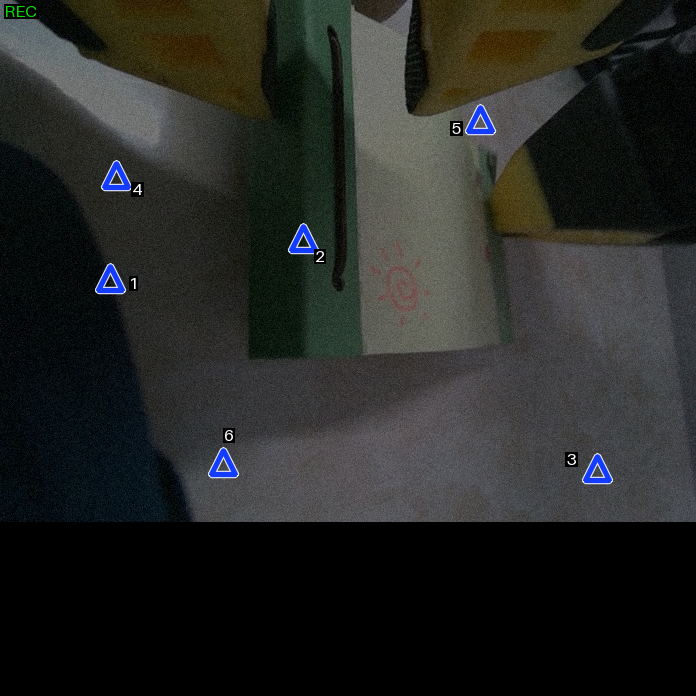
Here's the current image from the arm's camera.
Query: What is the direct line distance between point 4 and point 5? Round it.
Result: 19 centimeters
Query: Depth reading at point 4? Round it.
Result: 10 centimeters
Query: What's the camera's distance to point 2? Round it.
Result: 9 centimeters
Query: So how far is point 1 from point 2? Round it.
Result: 5 centimeters
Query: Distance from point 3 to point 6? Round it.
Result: 26 centimeters
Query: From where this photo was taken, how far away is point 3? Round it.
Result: 26 centimeters
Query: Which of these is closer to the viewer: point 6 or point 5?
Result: point 6
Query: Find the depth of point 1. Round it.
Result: 9 centimeters
